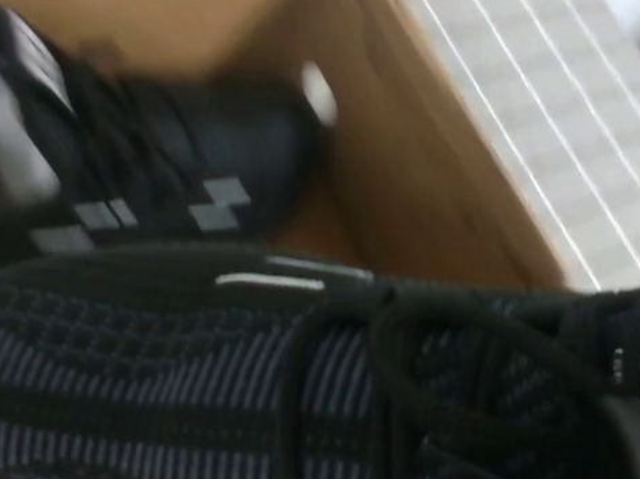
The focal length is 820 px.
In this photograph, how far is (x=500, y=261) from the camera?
0.366 meters

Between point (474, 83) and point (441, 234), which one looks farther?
point (474, 83)

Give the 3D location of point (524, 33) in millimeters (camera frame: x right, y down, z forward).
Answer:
(144, -144, 583)

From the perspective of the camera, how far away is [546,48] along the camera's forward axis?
22.97 inches

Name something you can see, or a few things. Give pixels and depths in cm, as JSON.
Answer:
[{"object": "box", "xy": [443, 178], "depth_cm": 38.2}]

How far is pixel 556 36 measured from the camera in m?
0.593

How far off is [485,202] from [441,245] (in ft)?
0.143

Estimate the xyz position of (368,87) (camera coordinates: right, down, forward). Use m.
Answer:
(0.024, -0.074, 0.404)

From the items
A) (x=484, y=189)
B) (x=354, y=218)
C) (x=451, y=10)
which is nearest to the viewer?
(x=484, y=189)

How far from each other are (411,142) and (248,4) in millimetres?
108

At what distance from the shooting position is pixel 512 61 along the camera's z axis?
56.4 cm

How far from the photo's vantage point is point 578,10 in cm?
61.8

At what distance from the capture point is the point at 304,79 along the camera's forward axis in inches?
17.44

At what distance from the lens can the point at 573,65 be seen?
22.95 inches

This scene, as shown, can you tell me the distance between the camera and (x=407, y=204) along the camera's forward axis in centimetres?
41.1

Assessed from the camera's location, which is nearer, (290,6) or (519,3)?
(290,6)

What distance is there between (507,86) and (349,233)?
169 millimetres

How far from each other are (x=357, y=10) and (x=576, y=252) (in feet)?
0.679
